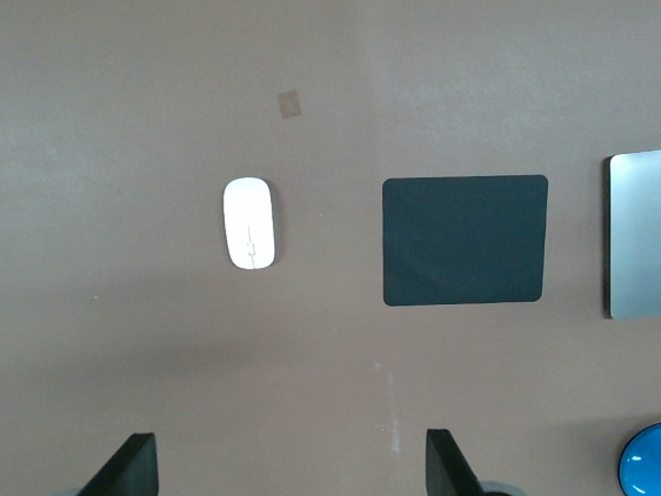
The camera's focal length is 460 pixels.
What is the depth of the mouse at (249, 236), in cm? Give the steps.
True size ≈ 11.4 cm
Edge pixels: (245, 177), (252, 269)
Size in the image = √((252 - 245)² + (269 - 177)²) = 92 px
Distance from the camera = focal length · true size / size in the image = 460 · 11.4 / 92 = 57.0 cm
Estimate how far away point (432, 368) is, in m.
0.61
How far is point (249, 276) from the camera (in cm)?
58.4
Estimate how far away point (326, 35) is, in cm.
52.9
